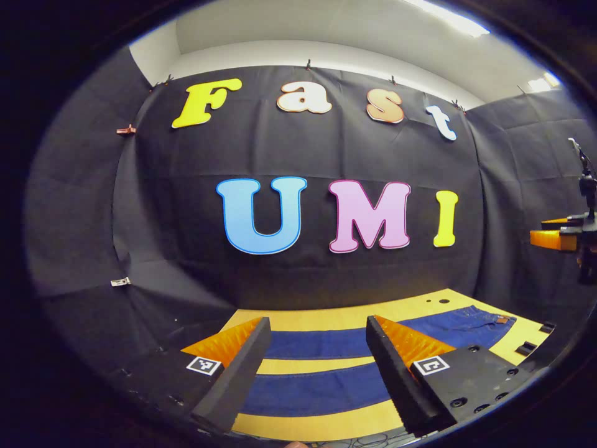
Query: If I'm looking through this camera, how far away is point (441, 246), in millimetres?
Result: Maybe 744 mm.
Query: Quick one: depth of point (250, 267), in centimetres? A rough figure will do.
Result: About 75 cm.
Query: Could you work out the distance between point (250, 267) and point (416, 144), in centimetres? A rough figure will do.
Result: roughly 96 cm
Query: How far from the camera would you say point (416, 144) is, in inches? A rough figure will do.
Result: It's roughly 29 in from the lens.
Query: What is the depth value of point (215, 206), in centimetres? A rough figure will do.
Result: 70 cm or so.
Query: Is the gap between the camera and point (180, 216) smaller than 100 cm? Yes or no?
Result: Yes.
